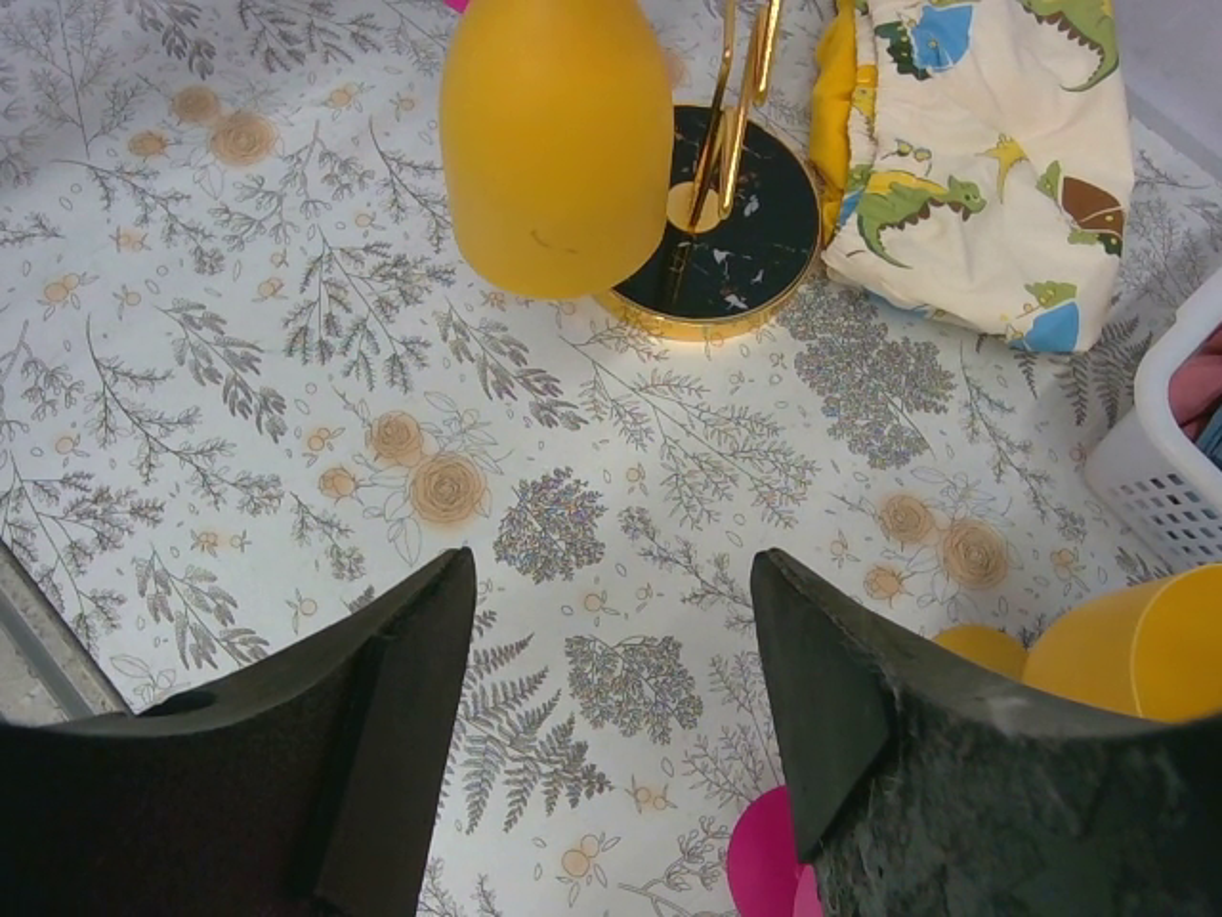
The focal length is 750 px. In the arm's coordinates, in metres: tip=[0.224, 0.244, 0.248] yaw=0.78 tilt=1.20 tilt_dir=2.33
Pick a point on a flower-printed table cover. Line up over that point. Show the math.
Flower-printed table cover: pixel (270, 400)
Where the gripper would land: (590, 656)
Offset right in the image ≈ -0.176 m
Offset up in the image ≈ 0.133 m
Image right, in the arm's axes = (cos(yaw), sin(yaw)) = (cos(0.78), sin(0.78)) = (0.711, 0.703)
Image up, in the arm's axes = (-sin(yaw), cos(yaw)) = (-0.703, 0.711)
Move = offset right × image right + offset up × image up = -0.176 × (0.711, 0.703) + 0.133 × (-0.703, 0.711) = (-0.219, -0.029) m
Goal = tip + move = (0.224, 0.244) + (-0.219, -0.029) = (0.005, 0.215) m
Distance to move = √((-0.219)² + (-0.029)²) = 0.221 m
Lined up to begin with (within 0.02 m)? 0.221 ≥ 0.02, so no
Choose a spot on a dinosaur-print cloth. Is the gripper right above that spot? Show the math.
Dinosaur-print cloth: pixel (990, 161)
Where the gripper would land: (590, 656)
Offset right in the image ≈ 0.228 m
Offset up in the image ≈ 0.279 m
Image right, in the arm's axes = (cos(yaw), sin(yaw)) = (cos(0.78), sin(0.78)) = (0.711, 0.703)
Image up, in the arm's axes = (-sin(yaw), cos(yaw)) = (-0.703, 0.711)
Move = offset right × image right + offset up × image up = 0.228 × (0.711, 0.703) + 0.279 × (-0.703, 0.711) = (-0.034, 0.359) m
Goal = tip + move = (0.224, 0.244) + (-0.034, 0.359) = (0.190, 0.603) m
Distance to move = √((-0.034)² + 0.359²) = 0.361 m
Lined up (within 0.02 m)? 0.361 ≥ 0.02, so no
